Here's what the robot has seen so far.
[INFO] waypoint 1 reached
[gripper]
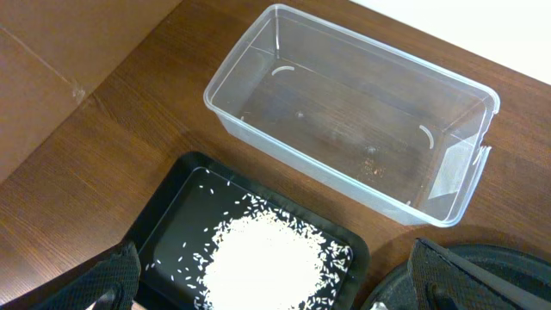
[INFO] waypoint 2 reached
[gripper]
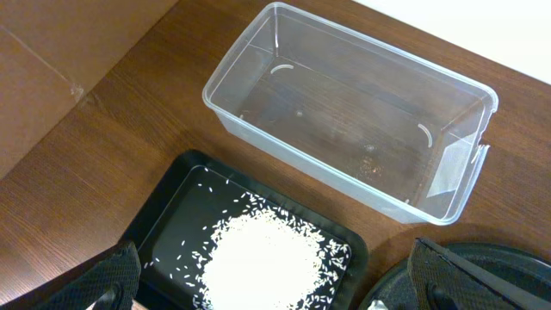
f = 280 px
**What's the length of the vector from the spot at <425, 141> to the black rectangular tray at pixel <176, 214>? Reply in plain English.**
I get 37.6 cm.

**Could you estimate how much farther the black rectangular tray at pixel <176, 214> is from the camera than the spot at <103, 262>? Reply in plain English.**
30.8 cm farther.

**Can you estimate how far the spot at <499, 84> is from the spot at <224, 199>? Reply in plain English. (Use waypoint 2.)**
About 47.4 cm apart.

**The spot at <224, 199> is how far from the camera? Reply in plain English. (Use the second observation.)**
39.0 cm or so.

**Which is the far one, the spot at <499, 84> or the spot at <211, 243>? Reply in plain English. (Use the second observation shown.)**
I think the spot at <499, 84>.

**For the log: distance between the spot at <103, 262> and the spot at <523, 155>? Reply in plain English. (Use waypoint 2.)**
52.9 cm

